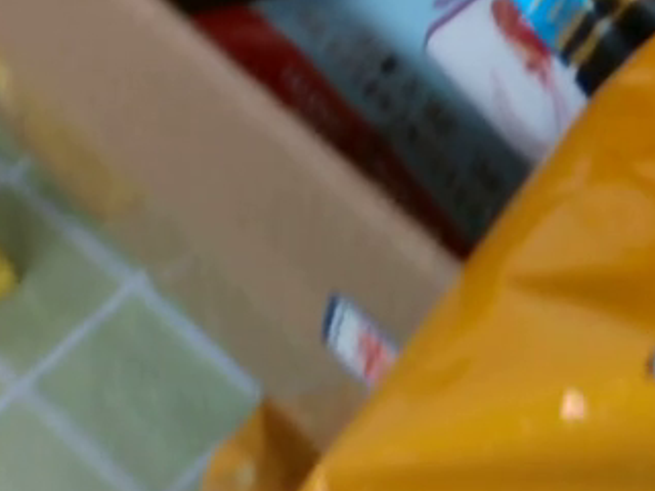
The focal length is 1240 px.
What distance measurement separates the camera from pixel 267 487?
0.28 meters

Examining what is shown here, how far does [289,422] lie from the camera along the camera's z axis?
0.29 m

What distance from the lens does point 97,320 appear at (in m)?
0.33

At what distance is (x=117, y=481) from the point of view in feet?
1.02

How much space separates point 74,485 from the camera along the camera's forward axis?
12.22 inches

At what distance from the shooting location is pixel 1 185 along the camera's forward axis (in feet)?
1.14

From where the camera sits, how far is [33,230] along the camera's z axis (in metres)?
0.34

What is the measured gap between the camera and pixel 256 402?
31.8 centimetres

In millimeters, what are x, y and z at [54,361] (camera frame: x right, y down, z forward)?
(-71, 30, 325)

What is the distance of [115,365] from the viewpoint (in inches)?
12.74

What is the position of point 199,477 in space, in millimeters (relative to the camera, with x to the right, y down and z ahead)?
(-32, 58, 310)
